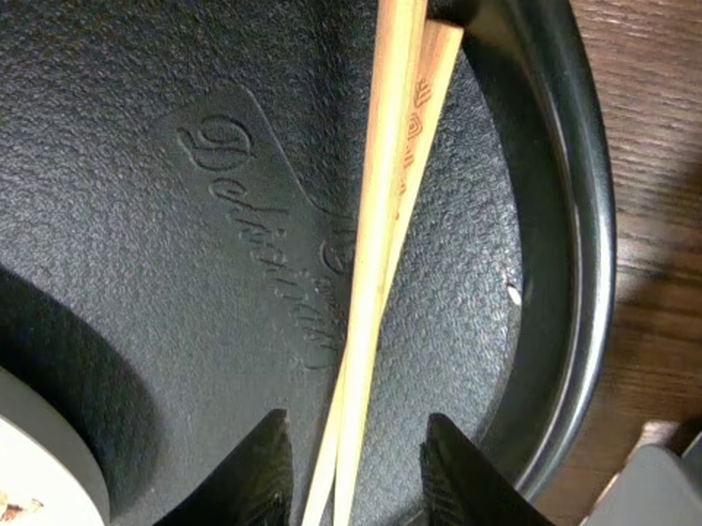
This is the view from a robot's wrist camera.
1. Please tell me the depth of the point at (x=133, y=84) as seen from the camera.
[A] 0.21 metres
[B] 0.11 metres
B
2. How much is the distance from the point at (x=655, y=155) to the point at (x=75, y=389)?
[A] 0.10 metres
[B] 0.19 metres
B
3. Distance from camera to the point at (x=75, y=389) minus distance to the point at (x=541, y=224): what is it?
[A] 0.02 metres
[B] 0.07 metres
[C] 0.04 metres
C
